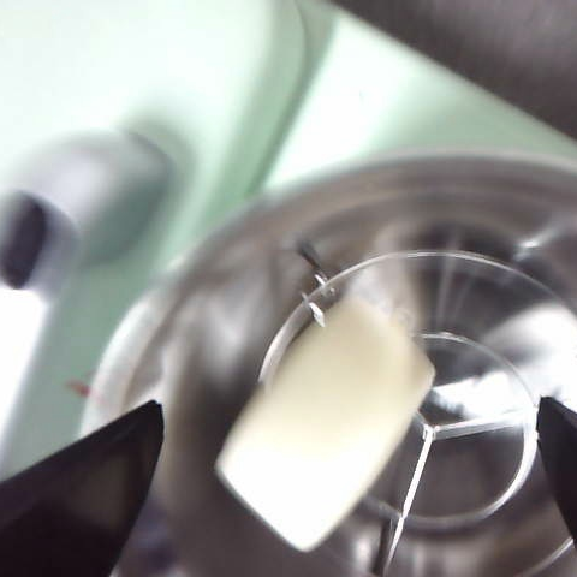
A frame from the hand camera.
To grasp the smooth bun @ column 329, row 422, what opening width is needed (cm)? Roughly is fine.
roughly 4 centimetres
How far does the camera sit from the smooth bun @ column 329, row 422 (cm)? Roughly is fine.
About 13 centimetres.
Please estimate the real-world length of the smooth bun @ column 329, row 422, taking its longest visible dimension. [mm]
Somewhere around 62 millimetres.
